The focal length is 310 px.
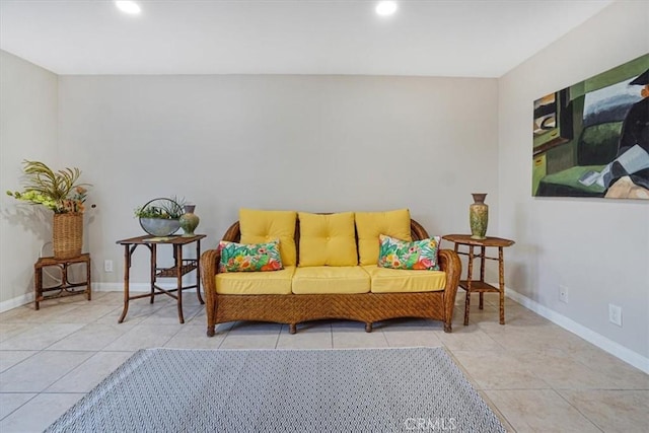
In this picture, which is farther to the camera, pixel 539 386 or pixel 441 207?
pixel 441 207

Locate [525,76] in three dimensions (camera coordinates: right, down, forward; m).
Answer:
(2.01, -1.40, 3.14)

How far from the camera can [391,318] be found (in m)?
2.73

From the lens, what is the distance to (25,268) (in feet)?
10.5

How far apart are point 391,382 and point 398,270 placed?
3.41ft

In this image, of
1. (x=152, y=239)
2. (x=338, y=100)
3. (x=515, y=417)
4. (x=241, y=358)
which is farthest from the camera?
(x=338, y=100)

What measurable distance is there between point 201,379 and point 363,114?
293 cm

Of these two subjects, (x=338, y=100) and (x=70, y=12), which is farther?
(x=338, y=100)

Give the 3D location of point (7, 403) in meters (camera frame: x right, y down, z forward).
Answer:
(-1.69, 0.99, 1.67)

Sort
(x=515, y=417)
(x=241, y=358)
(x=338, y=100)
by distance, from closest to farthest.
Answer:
(x=515, y=417), (x=241, y=358), (x=338, y=100)

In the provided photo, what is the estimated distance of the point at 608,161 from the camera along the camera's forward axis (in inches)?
87.0

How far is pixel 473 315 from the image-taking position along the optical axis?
2924 millimetres

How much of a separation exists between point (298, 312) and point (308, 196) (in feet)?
4.62

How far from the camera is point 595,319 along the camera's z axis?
2342mm

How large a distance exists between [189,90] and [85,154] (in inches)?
54.4

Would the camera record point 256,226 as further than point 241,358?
Yes

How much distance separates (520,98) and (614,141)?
1.25 meters

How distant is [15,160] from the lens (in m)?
3.11

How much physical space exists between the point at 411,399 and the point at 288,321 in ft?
3.77

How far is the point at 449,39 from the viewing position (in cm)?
274

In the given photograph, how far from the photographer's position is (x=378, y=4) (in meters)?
2.29

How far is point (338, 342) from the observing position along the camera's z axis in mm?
2408

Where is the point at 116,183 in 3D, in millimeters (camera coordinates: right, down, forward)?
(-2357, -378, 3553)
